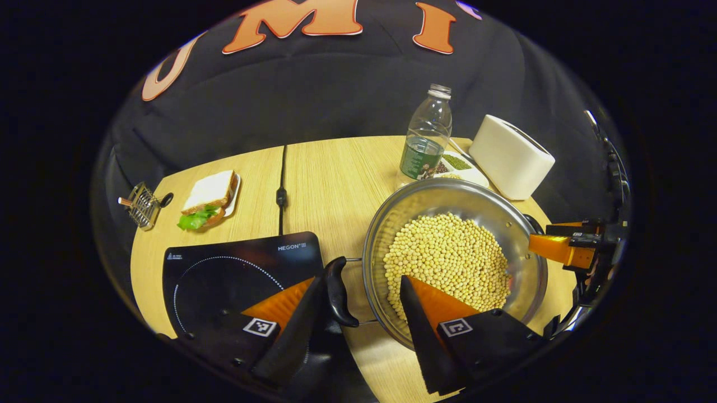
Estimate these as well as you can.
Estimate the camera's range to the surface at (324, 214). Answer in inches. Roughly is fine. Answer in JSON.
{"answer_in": 11}
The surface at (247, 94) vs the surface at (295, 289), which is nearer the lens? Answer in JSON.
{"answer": "surface at (295, 289)"}
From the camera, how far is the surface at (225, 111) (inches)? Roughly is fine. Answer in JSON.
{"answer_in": 12}
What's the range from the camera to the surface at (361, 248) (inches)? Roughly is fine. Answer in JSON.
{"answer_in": 10}
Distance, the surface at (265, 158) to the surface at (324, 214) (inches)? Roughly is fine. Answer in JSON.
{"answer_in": 10}
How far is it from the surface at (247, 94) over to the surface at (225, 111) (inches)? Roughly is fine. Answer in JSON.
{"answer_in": 3}
